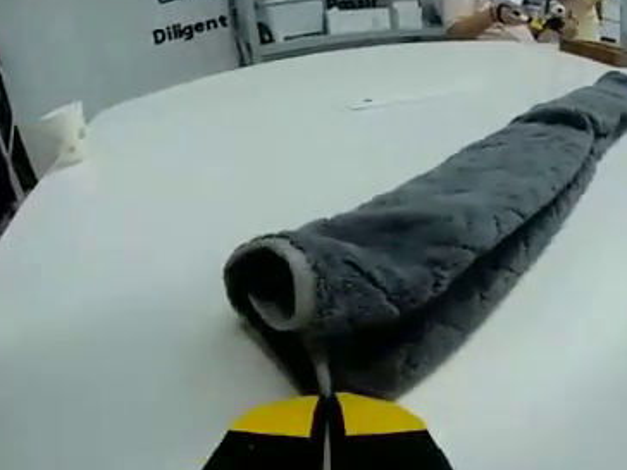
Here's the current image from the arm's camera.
farthest of pixel (14,298) and pixel (100,55) = pixel (100,55)
nearest pick (pixel (50,119), pixel (164,59)) = pixel (50,119)
depth at pixel (291,43) = 1993 millimetres
distance camera to pixel (514,183) = 201 millimetres
3D dist pixel (291,43) to pixel (100,55) = 1308 millimetres
pixel (341,129) depth (from camera) = 386 millimetres
pixel (14,298) to pixel (164,59) dist = 2499 millimetres
real distance pixel (514,183) to pixel (341,129) = 223 millimetres
